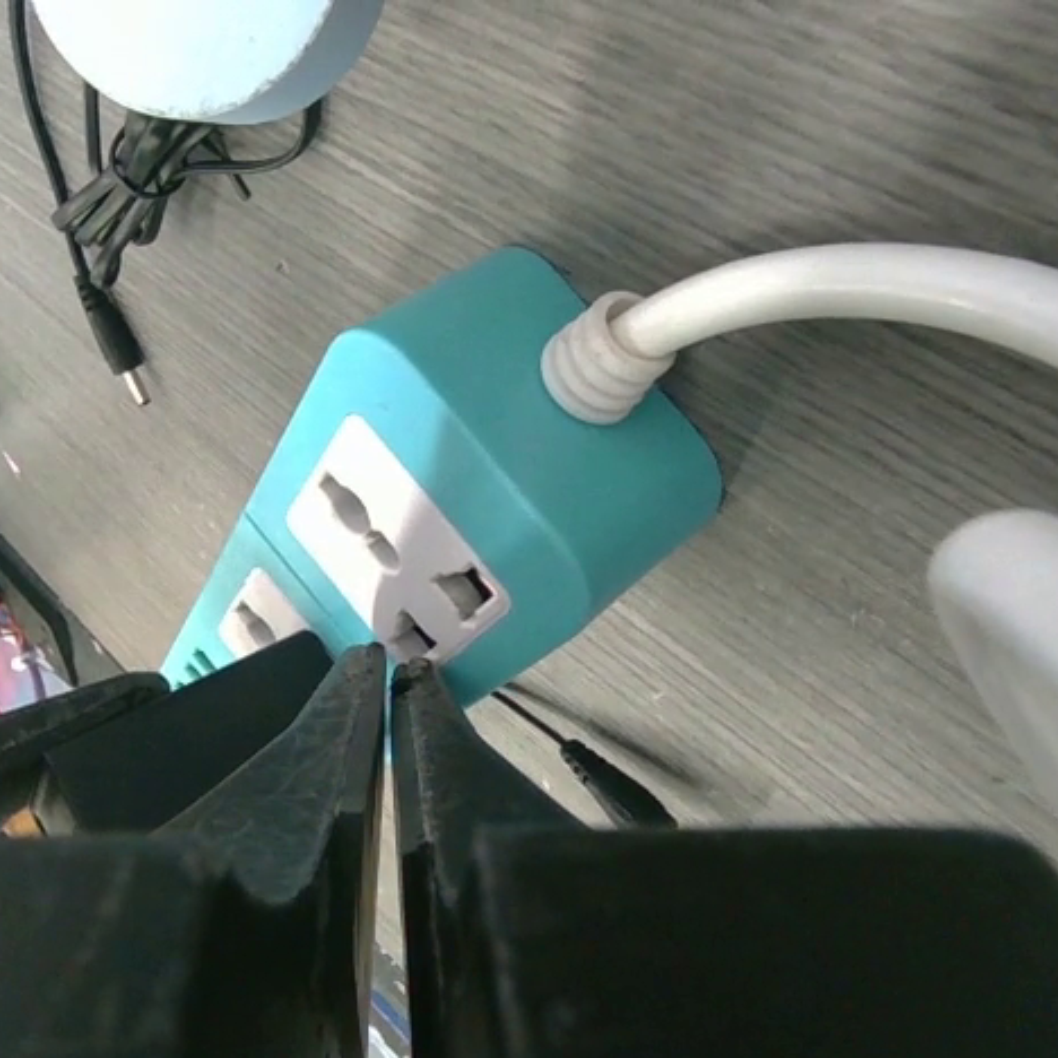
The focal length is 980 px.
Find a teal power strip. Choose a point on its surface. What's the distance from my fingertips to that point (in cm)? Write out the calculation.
Where the fingertips would meet: at (386, 673), depth: about 14.9 cm
Teal power strip: at (575, 498), depth: about 11.7 cm
Ahead = object depth - fingertip depth = 11.7 - 14.9 = -3.2 cm
Right of the fingertips: about 2.3 cm
Down from the fingertips: about -2.5 cm
Straight-line distance = sqrt(ahead^2 + right^2 + down^2) = sqrt((-3.2)^2 + 2.3^2 + (-2.5)^2) = 4.7 cm
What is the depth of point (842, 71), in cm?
9.2
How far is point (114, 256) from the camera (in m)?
0.19
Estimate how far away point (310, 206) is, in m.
0.17
